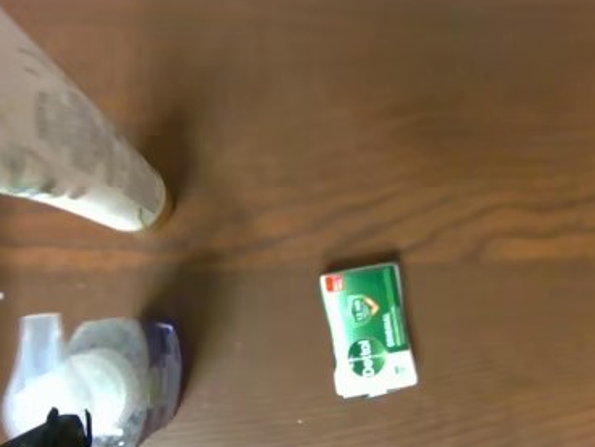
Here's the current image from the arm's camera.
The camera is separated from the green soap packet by 36.2 centimetres.
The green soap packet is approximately 5.2 centimetres in width.
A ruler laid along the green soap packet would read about 8.9 centimetres.
